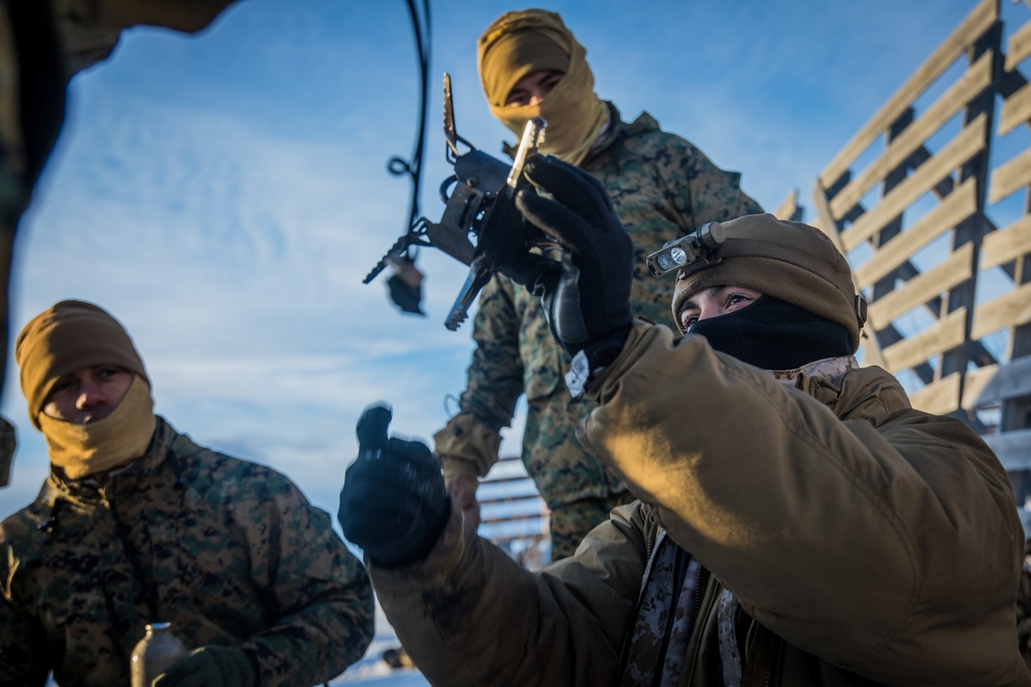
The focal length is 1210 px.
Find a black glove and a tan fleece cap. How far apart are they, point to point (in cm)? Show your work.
Black glove: pixel (583, 263), depth ≈ 115.7 cm
Tan fleece cap: pixel (780, 270), depth ≈ 144.4 cm
Difference across the image ≈ 25.3 cm
Depth difference = 144.4 - 115.7 = 28.7 cm
Distance = √(difference across the image² + depth difference²) = √(25.3² + 28.7²) = 38.3 cm
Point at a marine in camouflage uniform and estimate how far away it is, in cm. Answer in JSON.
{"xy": [517, 319], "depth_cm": 230.7}
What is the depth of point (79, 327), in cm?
212.1
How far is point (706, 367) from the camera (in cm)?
111.1
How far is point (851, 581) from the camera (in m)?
1.099
